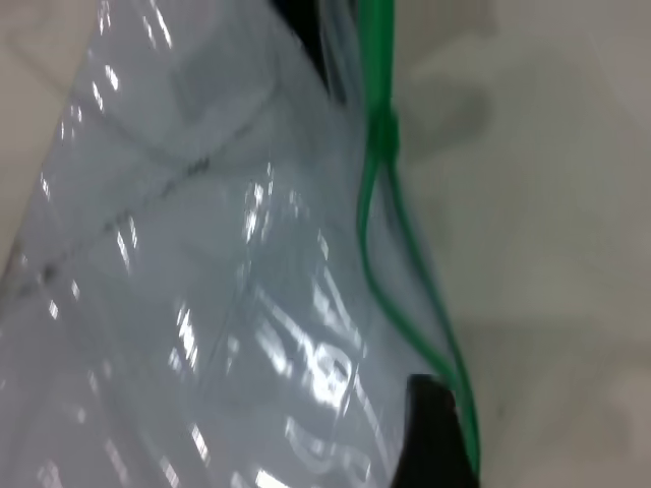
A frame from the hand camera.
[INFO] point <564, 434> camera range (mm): 268
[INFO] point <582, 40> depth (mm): 298
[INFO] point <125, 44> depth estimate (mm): 315
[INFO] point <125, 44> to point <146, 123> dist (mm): 44
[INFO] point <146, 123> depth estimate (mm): 306
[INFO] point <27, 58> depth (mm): 316
